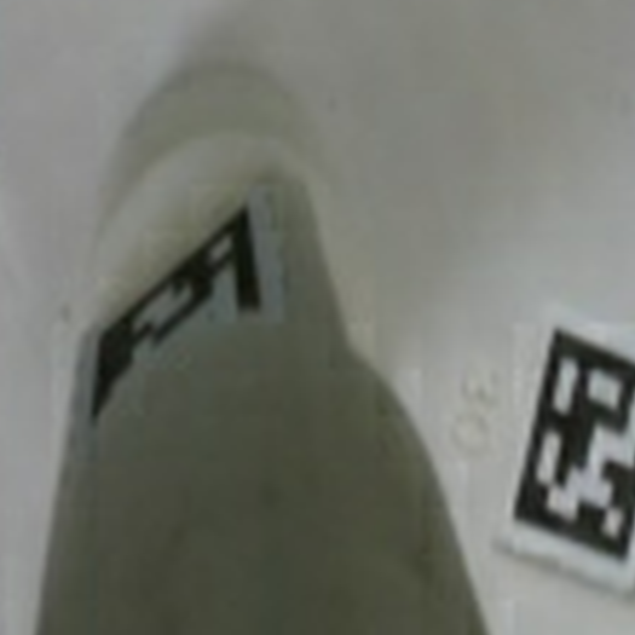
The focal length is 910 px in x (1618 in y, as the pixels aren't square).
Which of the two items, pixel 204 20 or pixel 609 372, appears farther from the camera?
pixel 609 372

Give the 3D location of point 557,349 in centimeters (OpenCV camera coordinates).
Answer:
(3.9, 0.3, 15.6)

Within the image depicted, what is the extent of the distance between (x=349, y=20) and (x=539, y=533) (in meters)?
0.06

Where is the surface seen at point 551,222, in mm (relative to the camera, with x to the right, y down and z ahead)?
(37, -9, 152)

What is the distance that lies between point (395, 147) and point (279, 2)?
0.02 metres

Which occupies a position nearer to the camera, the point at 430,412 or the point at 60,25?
the point at 60,25

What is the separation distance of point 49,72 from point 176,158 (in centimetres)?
2.3

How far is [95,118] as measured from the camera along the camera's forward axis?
0.14 m

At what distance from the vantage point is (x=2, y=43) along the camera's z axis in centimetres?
13.3

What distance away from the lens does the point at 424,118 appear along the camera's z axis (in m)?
0.14

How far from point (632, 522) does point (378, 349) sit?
4.8 centimetres

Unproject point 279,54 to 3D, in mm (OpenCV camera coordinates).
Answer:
(-6, -23, 140)

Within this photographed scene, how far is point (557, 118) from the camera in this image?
0.15 m

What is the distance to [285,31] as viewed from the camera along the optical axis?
0.14 m

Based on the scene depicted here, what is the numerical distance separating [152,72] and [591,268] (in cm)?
7.3

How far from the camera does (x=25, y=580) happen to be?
149 millimetres

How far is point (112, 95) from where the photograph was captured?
137 mm

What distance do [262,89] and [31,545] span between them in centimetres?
5.8

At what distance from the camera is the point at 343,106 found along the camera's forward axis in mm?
143

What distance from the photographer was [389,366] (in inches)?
6.00
